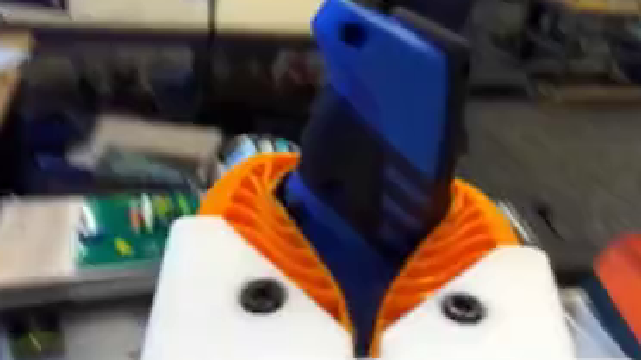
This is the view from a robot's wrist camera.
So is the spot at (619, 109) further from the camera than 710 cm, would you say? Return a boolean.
false
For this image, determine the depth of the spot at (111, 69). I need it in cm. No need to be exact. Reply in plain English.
Its depth is about 287 cm.
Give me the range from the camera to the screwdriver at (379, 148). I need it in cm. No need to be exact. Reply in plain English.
Approximately 15 cm.
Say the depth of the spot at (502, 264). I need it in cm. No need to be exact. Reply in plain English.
That's 13 cm.
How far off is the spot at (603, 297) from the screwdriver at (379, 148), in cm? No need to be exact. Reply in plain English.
I get 66 cm.
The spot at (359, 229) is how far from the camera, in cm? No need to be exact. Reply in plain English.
Close to 15 cm.
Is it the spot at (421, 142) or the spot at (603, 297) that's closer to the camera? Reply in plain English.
That would be the spot at (421, 142).
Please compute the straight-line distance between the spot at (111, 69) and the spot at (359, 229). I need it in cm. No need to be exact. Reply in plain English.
Estimated: 292 cm.
